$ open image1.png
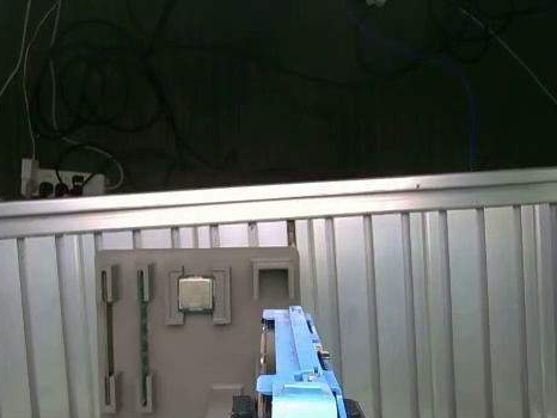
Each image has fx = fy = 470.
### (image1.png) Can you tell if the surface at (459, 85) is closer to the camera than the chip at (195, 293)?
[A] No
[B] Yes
[A] No

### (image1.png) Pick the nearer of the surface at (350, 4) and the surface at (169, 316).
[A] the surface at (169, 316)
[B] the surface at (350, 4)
[A] the surface at (169, 316)

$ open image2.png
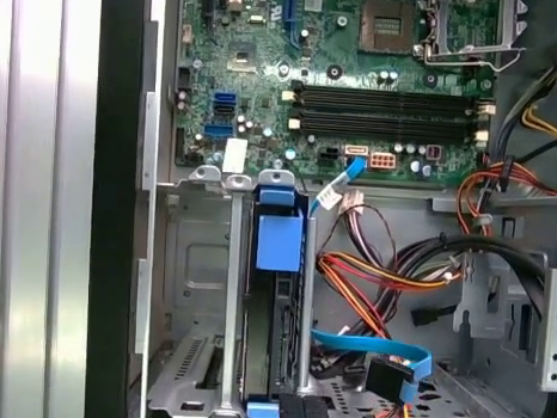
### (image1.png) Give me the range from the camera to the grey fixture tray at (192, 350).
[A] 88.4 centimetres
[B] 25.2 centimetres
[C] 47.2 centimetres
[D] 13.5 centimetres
[C] 47.2 centimetres

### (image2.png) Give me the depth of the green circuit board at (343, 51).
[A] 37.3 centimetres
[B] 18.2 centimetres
[A] 37.3 centimetres

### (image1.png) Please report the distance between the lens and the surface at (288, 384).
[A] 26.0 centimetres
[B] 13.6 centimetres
[B] 13.6 centimetres

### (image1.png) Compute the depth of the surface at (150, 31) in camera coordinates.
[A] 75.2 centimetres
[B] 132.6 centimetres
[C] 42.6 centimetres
[B] 132.6 centimetres

